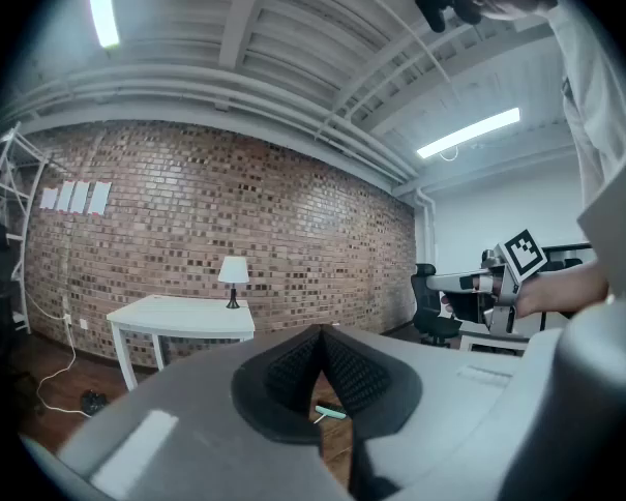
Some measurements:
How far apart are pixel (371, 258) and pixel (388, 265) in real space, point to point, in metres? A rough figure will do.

Roughly 0.42 m.

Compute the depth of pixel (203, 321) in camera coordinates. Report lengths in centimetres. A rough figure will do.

I'd estimate 72 cm.

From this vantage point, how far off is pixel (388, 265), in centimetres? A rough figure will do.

Maybe 230 cm.

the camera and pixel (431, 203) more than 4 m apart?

No

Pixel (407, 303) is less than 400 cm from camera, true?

Yes

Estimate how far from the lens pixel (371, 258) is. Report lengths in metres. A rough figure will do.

It's roughly 2.11 m from the lens.

